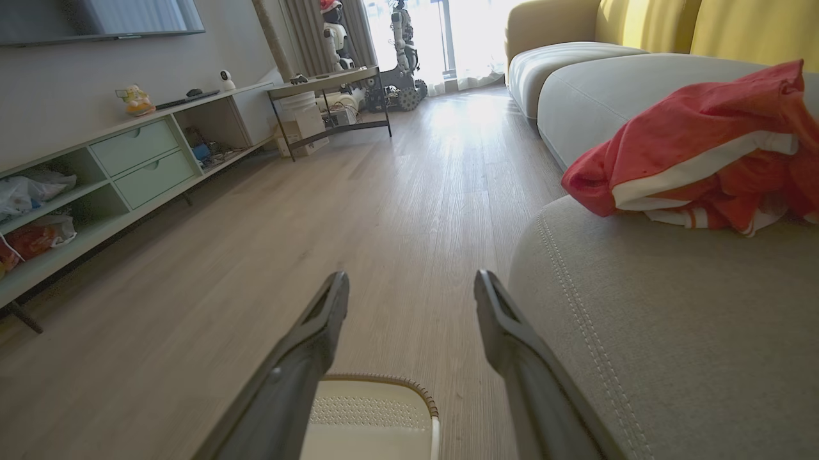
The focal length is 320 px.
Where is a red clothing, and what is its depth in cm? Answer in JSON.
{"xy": [706, 163], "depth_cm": 23.2}
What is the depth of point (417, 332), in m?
0.735
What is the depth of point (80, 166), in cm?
130.3
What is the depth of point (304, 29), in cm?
323.4
